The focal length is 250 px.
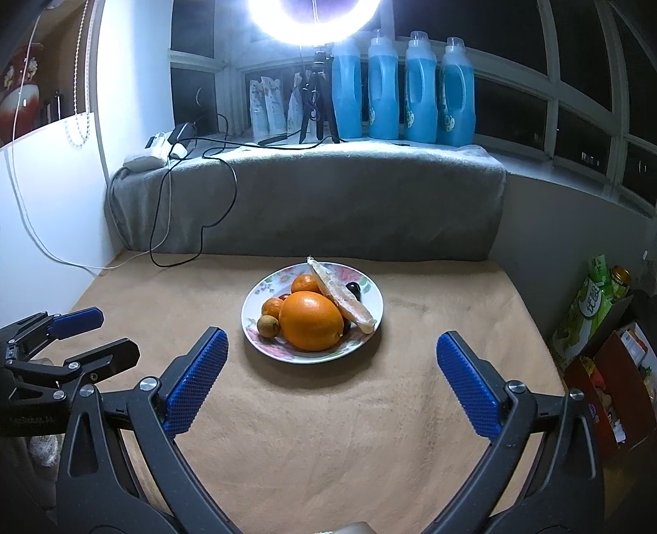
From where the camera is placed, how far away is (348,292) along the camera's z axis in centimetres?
30.4

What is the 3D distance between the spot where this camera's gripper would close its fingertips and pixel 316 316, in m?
0.129

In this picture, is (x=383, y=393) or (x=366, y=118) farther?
(x=366, y=118)

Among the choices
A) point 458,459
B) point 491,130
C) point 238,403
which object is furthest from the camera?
point 491,130

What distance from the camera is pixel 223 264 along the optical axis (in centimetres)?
45.1

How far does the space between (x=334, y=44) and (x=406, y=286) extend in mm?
558

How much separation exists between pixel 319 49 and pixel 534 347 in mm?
644

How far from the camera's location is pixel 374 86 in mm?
513

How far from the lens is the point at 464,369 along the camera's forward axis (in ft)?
0.270

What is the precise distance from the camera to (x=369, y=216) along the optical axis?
1.319 feet

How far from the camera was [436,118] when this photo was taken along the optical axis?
0.494 m

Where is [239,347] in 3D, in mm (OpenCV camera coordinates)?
(-115, 111, 293)

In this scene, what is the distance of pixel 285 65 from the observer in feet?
2.794

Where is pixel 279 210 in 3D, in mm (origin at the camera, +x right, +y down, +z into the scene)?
(-86, -82, 416)

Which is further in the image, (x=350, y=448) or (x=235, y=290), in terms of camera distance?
(x=235, y=290)

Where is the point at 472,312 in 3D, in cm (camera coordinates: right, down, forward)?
(20.1, 7.5, 31.5)

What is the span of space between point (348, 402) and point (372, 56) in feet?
2.241

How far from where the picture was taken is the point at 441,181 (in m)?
0.350

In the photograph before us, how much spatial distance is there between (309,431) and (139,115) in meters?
0.800

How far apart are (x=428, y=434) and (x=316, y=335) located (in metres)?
0.154

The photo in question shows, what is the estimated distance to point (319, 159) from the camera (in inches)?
14.24

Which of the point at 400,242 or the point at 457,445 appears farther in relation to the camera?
the point at 400,242

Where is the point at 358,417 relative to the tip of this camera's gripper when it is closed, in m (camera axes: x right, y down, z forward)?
(0.026, 0.116, 0.081)

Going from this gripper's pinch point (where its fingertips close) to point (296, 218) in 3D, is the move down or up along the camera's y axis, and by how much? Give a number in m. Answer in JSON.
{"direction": "up", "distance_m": 0.106}

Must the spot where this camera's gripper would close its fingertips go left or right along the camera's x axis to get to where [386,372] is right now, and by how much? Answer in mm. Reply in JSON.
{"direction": "right", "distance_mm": 60}

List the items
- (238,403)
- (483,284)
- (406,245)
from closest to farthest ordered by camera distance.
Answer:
(238,403) → (483,284) → (406,245)

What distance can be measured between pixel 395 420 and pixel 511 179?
0.395 m
